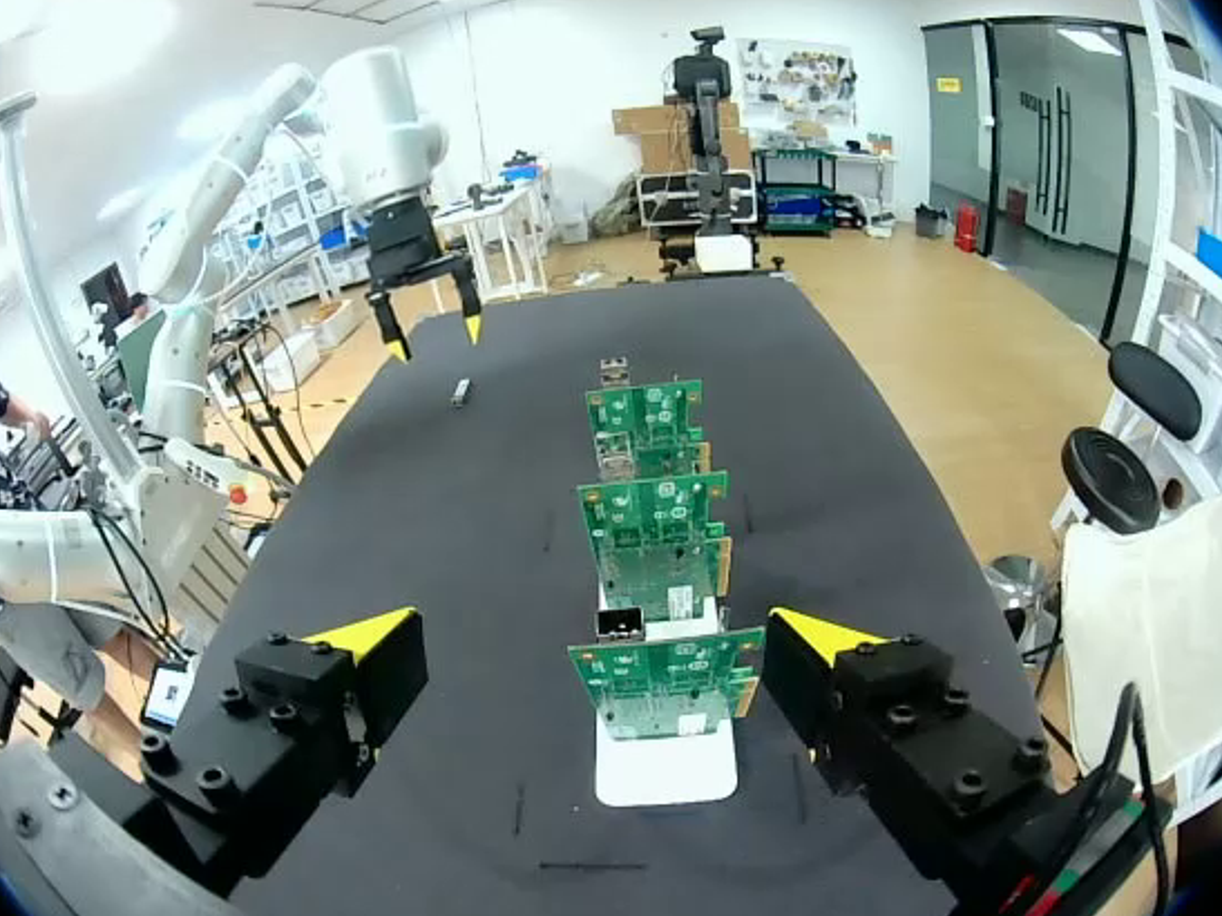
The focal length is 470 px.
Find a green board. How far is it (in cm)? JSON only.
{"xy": [644, 432], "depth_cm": 27.6}
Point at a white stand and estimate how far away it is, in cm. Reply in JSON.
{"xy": [678, 769], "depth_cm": 21.6}
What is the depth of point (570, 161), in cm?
327.5
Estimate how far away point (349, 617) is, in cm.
33.2
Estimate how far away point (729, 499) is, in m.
0.384
